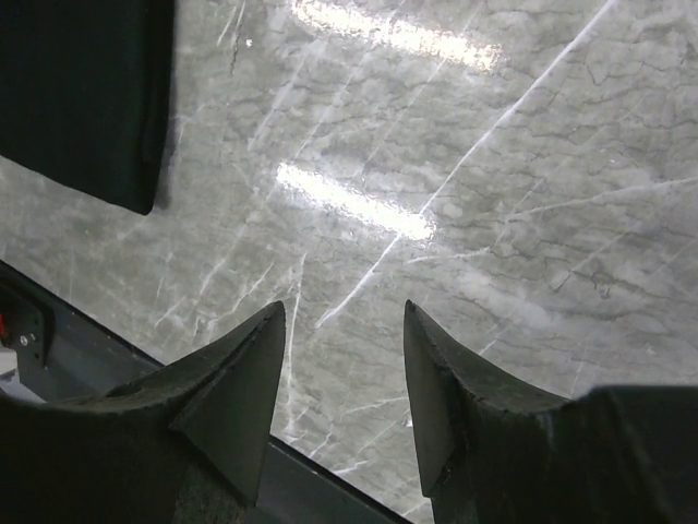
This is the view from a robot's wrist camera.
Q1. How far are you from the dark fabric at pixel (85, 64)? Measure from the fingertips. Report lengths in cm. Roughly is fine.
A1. Something like 27 centimetres.

